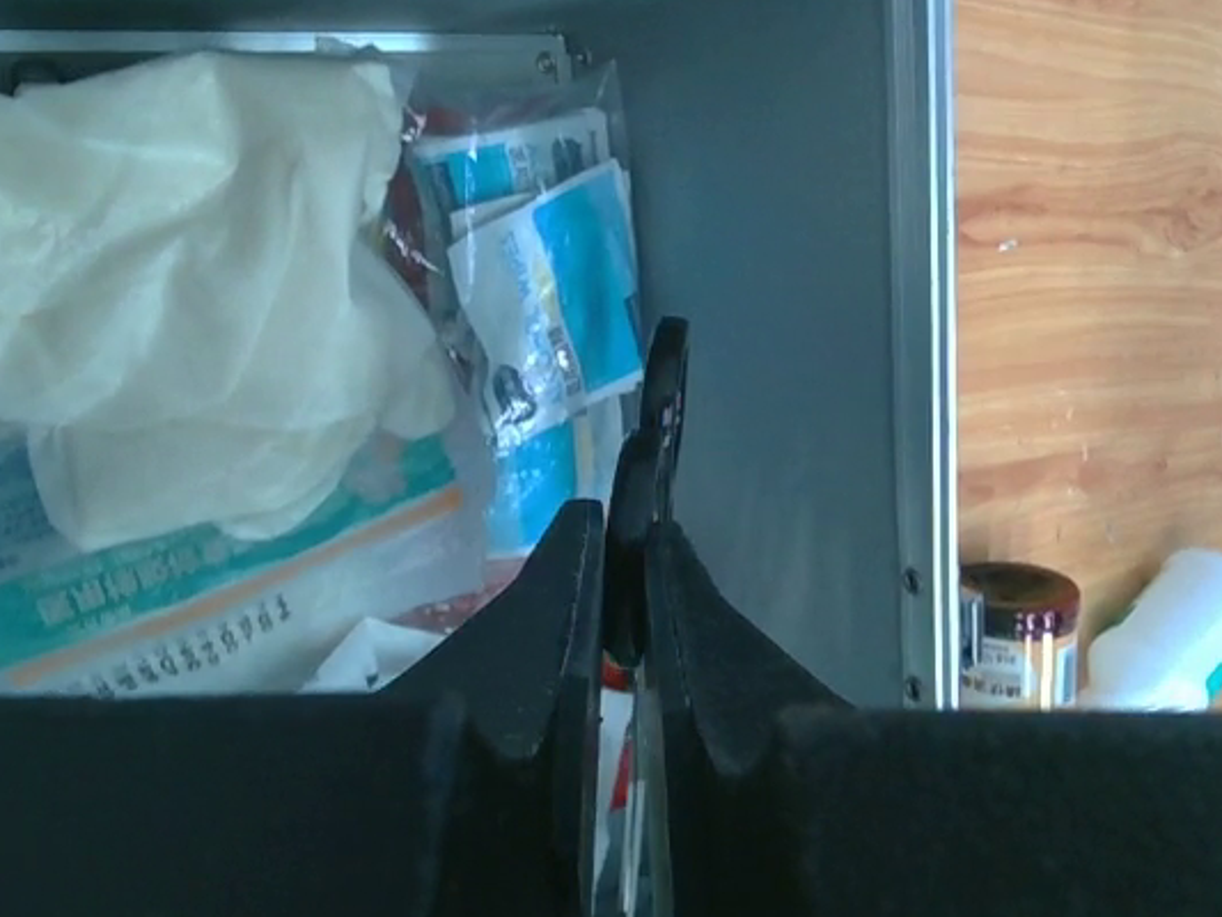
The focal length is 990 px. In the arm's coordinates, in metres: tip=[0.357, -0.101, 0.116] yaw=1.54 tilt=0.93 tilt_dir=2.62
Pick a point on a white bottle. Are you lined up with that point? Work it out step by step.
White bottle: at (1165, 659)
Spot straight below the gripper: (474, 475)
Offset right in the image ≈ 0.293 m
Offset up in the image ≈ -0.095 m
Image right, in the arm's axes = (cos(yaw), sin(yaw)) = (cos(1.54), sin(1.54)) = (0.031, 1.000)
Image up, in the arm's axes = (-sin(yaw), cos(yaw)) = (-1.000, 0.031)
Move = offset right * image right + offset up * image up = 0.293 * (0.031, 1.000) + (-0.095) * (-1.000, 0.031) = (0.104, 0.290) m
Target = tip + move = (0.357, -0.101) + (0.104, 0.290) = (0.461, 0.189) m
Length of the move = sqrt(0.104^2 + 0.290^2) = 0.308 m
Lined up (within 0.02 m)? 0.308 >= 0.02, so no
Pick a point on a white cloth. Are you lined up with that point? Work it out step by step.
White cloth: at (141, 299)
Spot straight below the gripper: (474, 475)
Offset right in the image ≈ -0.061 m
Offset up in the image ≈ 0.033 m
Image right, in the arm's axes = (cos(yaw), sin(yaw)) = (cos(1.54), sin(1.54)) = (0.031, 1.000)
Image up, in the arm's axes = (-sin(yaw), cos(yaw)) = (-1.000, 0.031)
Move = offset right * image right + offset up * image up = -0.061 * (0.031, 1.000) + 0.033 * (-1.000, 0.031) = (-0.035, -0.060) m
Target = tip + move = (0.357, -0.101) + (-0.035, -0.060) = (0.322, -0.161) m
Length of the move = sqrt((-0.035)^2 + (-0.060)^2) = 0.069 m
Lined up (within 0.02 m)? 0.069 >= 0.02, so no
